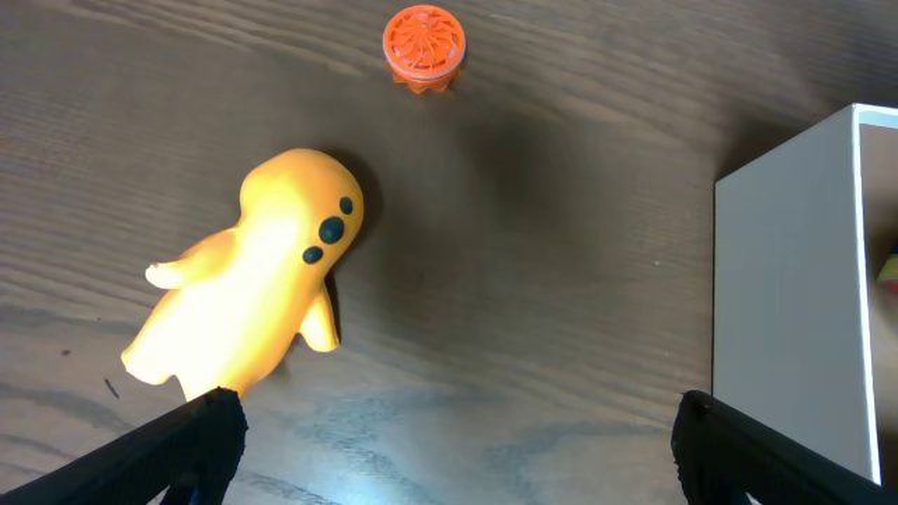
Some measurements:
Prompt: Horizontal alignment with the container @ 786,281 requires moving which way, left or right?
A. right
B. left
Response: A

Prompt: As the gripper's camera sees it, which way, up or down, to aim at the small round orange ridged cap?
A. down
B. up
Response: B

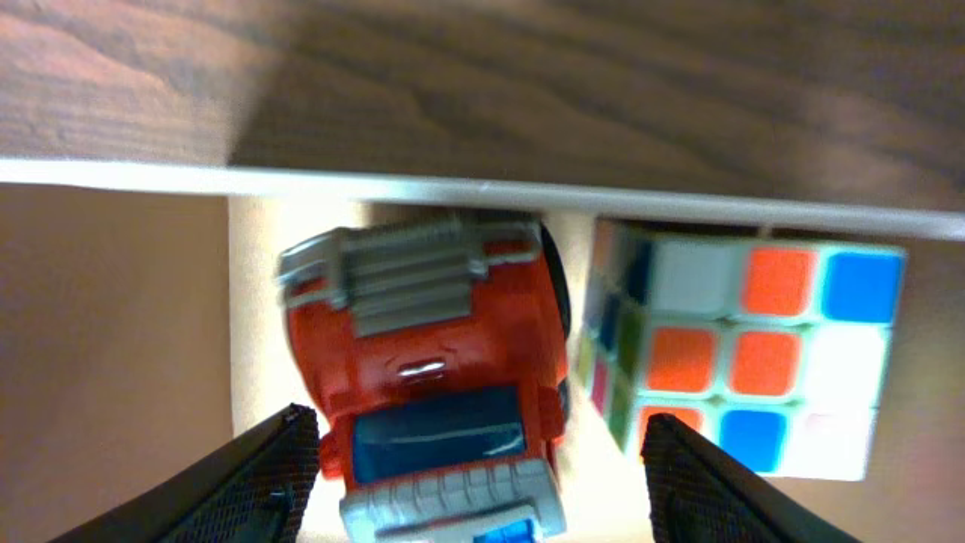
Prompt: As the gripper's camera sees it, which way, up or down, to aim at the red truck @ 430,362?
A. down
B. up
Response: B

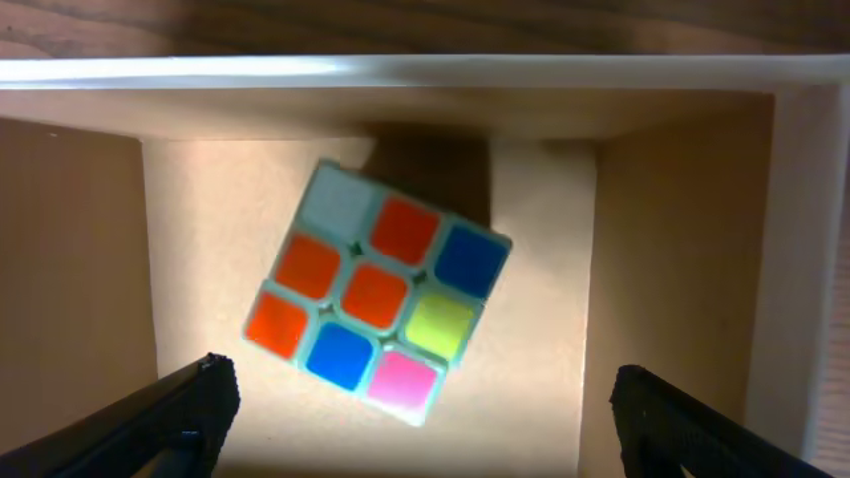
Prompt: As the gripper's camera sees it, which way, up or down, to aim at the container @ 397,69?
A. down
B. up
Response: B

